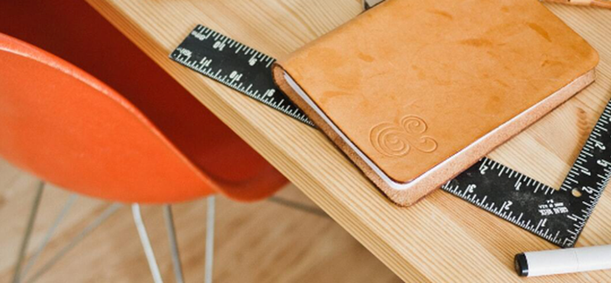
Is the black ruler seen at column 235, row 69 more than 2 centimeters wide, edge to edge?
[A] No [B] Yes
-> [B] Yes
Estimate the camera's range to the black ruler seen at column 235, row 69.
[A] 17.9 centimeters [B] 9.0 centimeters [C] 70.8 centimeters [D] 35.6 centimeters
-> [C] 70.8 centimeters
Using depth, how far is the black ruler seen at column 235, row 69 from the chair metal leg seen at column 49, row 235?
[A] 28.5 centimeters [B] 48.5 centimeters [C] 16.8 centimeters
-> [B] 48.5 centimeters
